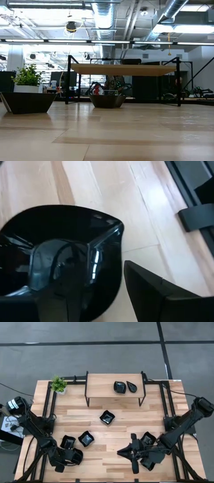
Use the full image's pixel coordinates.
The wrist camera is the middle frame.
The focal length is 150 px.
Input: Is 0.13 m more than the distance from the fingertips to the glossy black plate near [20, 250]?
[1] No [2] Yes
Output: [2] Yes
